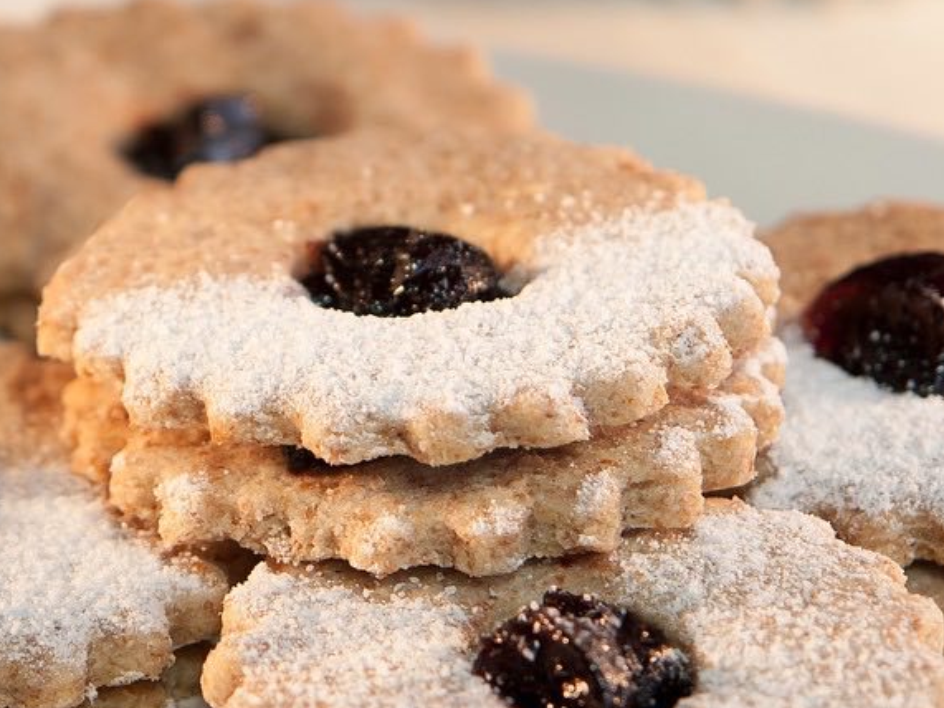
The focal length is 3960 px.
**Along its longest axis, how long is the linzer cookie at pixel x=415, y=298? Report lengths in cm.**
6.0

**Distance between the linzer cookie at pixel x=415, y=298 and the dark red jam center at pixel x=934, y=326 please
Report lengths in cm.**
4.6

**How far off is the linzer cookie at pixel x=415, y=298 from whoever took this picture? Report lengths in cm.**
32.8

